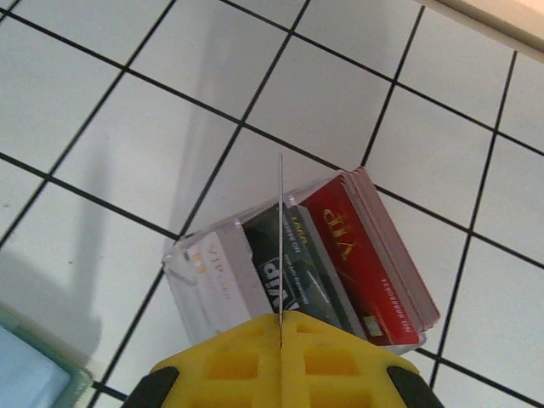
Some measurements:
What's the depth to the wallet seen at (30, 376) (cm)?
19.5 cm, roughly.
Roughly how far is the dark red card seen at (367, 256) from the wallet seen at (30, 376) in the actual scene (cm)?
It comes to 20.6 cm.
Please tell me the depth of the dark red card seen at (367, 256) as seen from the camera. Use cm.
Somewhere near 16.8 cm.
Is it the spot at pixel (270, 116) or the thin credit card seen at (265, 241) that's closer to the camera?
Going with the thin credit card seen at (265, 241).
The spot at pixel (332, 119) is how far from the camera (cm)?
I'd estimate 27.3 cm.
